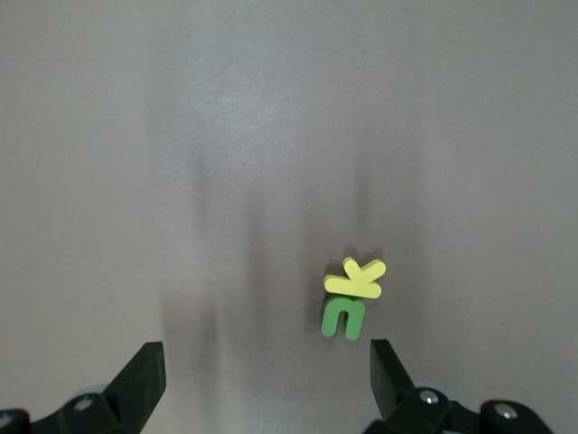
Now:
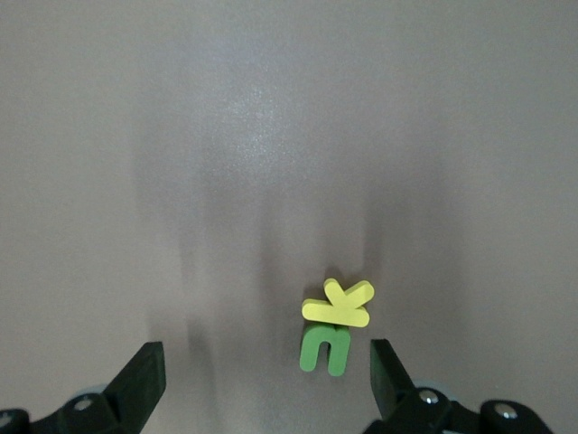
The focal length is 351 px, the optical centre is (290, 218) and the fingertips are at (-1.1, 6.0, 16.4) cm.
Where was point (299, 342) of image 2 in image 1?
[321, 312]
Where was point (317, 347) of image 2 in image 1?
[336, 316]
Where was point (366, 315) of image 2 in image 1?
[378, 288]
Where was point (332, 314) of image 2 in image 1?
[350, 287]
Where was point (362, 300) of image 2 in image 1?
[375, 275]
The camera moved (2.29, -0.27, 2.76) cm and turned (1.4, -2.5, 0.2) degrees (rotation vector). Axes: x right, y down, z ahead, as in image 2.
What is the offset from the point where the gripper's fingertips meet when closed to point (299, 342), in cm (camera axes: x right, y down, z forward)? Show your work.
In image 1: (321, 312)
Lens distortion: small
With the camera's turn undone = (321, 312) rotated by (-1.4, 2.5, -0.2) degrees = (337, 322)
Parallax in x = 337 - 299 = 38 px
Pixels from centre = 337 - 290 = 47 px
Depth = (focal length * move right - pixels from centre * move ahead) / parallax = (351 * 2.29 - 47 * 2.76) / 38 = (803.79 - 129.72) / 38 = 674.07 / 38 = 17.7 cm
Right of the camera = (x - centre x) * depth / focal length = (299 - 290) * 17.7 / 351 = 0.5 cm
Down from the camera = (y - centre y) * depth / focal length = (342 - 218) * 17.7 / 351 = 6.3 cm
From the fingertips = (right, down, depth) - fingertips = (0.5, 6.3, 17.7) - (-1.1, 6.0, 16.4) = (1.6, 0.3, 1.3) cm
Between the fingers? maybe
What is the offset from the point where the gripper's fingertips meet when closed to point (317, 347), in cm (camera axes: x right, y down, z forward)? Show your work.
In image 1: (336, 316)
Lens distortion: small
With the camera's turn undone = (336, 316) rotated by (-1.4, 2.5, -0.2) degrees = (352, 326)
Parallax in x = 352 - 317 = 35 px
Pixels from centre = 352 - 290 = 62 px
Depth = (focal length * move right - pixels from centre * move ahead) / parallax = (351 * 2.29 - 62 * 2.76) / 35 = (803.79 - 171.12) / 35 = 632.67 / 35 = 18.1 cm
Right of the camera = (x - centre x) * depth / focal length = (317 - 290) * 18.1 / 351 = 1.4 cm
Down from the camera = (y - centre y) * depth / focal length = (347 - 218) * 18.1 / 351 = 6.7 cm
From the fingertips = (right, down, depth) - fingertips = (1.4, 6.7, 18.1) - (-1.1, 6.0, 16.4) = (2.5, 0.7, 1.7) cm
Between the fingers? no
